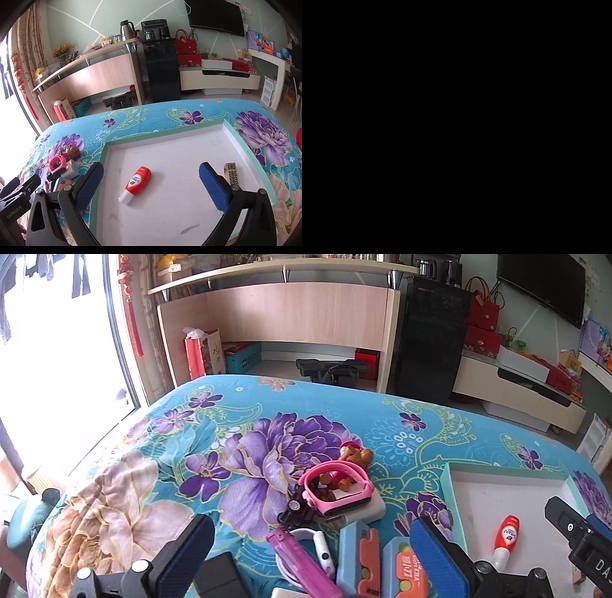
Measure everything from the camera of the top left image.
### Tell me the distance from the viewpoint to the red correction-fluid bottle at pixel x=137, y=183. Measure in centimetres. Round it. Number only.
17

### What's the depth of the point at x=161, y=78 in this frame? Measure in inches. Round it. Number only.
44

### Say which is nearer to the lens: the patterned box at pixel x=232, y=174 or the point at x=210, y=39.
patterned box at pixel x=232, y=174

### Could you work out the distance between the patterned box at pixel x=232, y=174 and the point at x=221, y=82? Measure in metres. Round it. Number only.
1.37

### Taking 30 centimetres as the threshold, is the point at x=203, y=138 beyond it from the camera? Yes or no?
No

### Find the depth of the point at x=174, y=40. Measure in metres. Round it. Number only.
0.83

